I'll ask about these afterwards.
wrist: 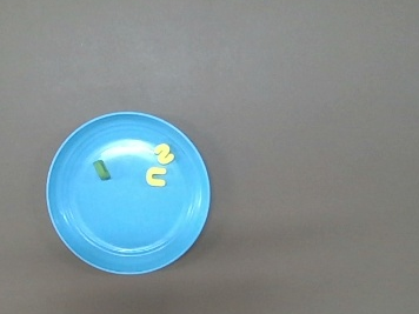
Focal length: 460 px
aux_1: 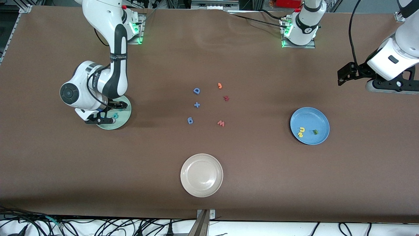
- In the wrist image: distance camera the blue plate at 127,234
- 57.1 cm
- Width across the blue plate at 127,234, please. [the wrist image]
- 19.7 cm
